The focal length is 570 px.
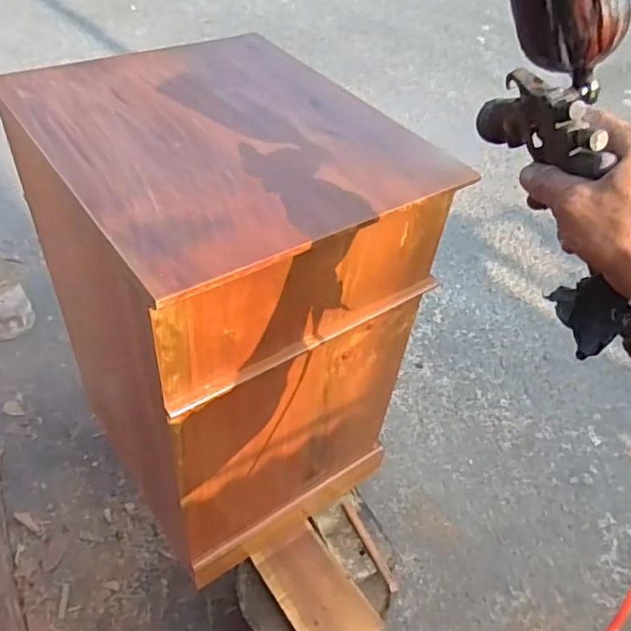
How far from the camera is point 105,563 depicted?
56.14 inches

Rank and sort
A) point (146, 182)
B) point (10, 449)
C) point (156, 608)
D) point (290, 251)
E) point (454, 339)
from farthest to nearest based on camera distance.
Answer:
point (454, 339), point (10, 449), point (156, 608), point (146, 182), point (290, 251)

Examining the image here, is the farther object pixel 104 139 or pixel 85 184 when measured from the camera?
pixel 104 139

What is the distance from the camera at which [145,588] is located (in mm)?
1401

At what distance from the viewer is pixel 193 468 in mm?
741

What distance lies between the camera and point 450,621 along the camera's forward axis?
1406 mm

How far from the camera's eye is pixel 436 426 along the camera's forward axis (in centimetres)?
183.4

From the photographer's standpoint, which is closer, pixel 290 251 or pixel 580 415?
pixel 290 251

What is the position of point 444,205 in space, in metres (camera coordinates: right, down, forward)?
(0.160, -0.136, 0.710)

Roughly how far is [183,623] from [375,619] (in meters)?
0.605

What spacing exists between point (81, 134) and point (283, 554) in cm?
78.1

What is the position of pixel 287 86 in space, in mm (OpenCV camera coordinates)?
(-40, -320, 804)

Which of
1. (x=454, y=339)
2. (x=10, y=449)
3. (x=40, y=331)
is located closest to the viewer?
(x=10, y=449)

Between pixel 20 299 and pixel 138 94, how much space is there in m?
1.368

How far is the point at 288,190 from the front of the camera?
2.026ft

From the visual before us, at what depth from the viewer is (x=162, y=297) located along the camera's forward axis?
485mm

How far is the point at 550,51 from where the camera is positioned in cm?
41.3

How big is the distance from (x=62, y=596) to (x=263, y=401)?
995 mm

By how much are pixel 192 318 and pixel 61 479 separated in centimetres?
125.5

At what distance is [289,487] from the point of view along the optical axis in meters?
1.051

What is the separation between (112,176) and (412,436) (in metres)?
1.395

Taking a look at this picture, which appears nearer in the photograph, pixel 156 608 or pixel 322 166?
pixel 322 166

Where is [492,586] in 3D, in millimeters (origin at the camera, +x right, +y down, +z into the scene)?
(460, 703, 1475)
